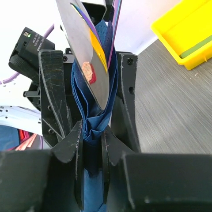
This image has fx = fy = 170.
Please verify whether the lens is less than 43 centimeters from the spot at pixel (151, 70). No
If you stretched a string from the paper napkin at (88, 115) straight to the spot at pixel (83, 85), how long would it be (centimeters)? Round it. 2 centimeters
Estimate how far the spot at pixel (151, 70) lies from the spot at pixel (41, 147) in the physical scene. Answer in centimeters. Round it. 60 centimeters
